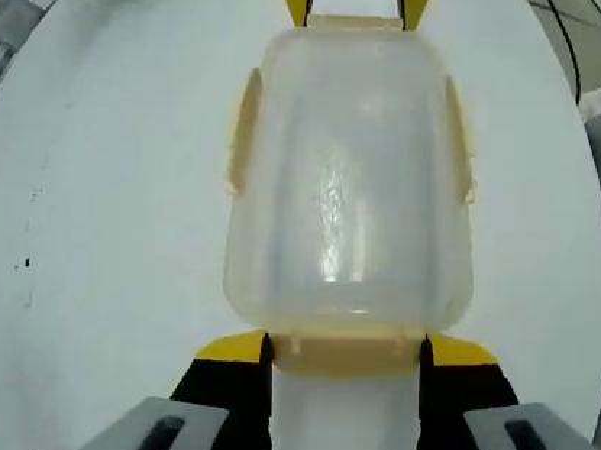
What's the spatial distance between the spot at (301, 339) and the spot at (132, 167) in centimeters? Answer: 23.2 centimeters.
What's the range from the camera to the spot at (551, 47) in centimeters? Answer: 20.8 centimeters.
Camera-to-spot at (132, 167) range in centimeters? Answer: 25.2 centimeters.
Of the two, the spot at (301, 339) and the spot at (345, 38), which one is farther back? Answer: The spot at (345, 38).
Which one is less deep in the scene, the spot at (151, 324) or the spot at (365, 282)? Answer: The spot at (365, 282).
